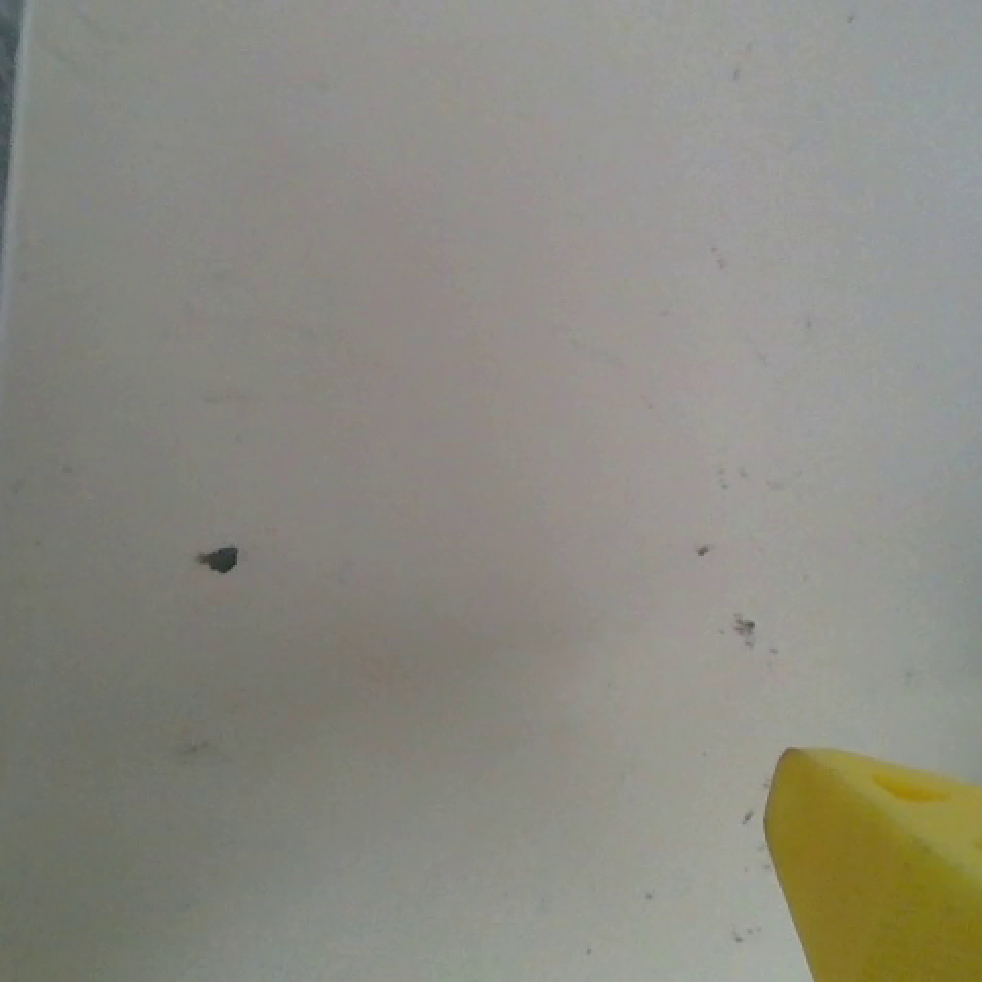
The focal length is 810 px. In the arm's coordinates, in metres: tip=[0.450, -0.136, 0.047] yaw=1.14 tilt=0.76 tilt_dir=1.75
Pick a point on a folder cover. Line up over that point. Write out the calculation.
Folder cover: at (494, 412)
Spot straight below the gripper: (326, 759)
Error right in the image ≈ 0.031 m
Error up in the image ≈ 0.046 m
Image right, in the arm's axes = (cos(yaw), sin(yaw)) = (cos(1.14), sin(1.14)) = (0.418, 0.909)
Image up, in the arm's axes = (-sin(yaw), cos(yaw)) = (-0.909, 0.418)
Move = error right · image right + error up · image up = 0.031 · (0.418, 0.909) + 0.046 · (-0.909, 0.418) = (-0.029, 0.047) m
New position = tip + move = (0.450, -0.136) + (-0.029, 0.047) = (0.421, -0.089) m
Distance to move = √((-0.029)² + 0.047²) = 0.055 m
Lined up before moving (within 0.02 m)? 0.055 ≥ 0.02, so no
